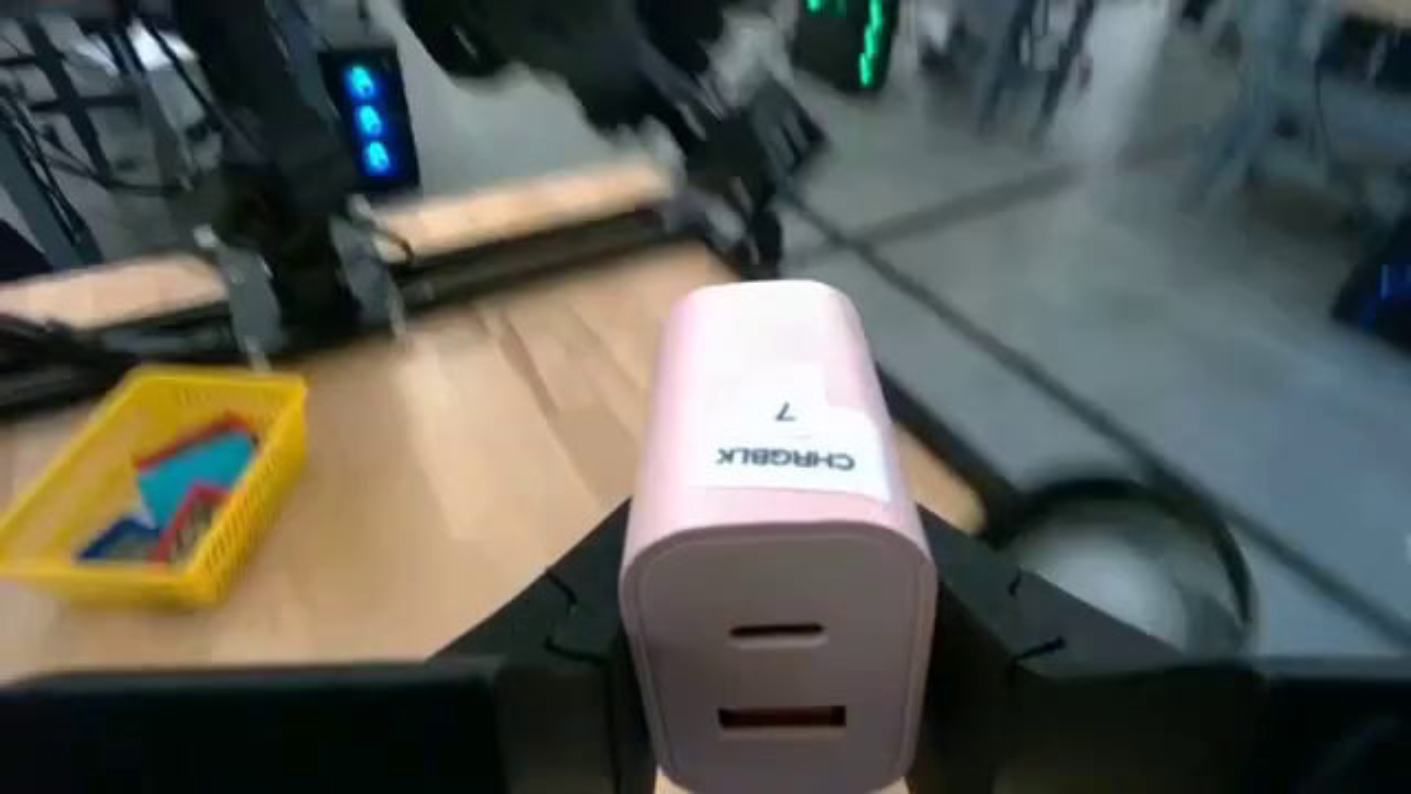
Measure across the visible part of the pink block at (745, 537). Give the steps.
Actual size ≈ 2.7 cm
Edges: (627, 537), (924, 537)
Size in pixels = 924 - 627 = 297 px
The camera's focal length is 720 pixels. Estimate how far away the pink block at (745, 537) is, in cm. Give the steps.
Distance from the camera = focal length × actual size / size in pixels = 720 × 2.7 / 297 = 6.5 cm
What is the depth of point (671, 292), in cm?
68.1
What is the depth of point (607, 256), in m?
0.71
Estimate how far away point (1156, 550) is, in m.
0.29
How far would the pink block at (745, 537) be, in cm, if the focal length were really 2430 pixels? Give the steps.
Distance from the camera = focal length × actual size / size in pixels = 2430 × 2.7 / 297 = 22.1 cm
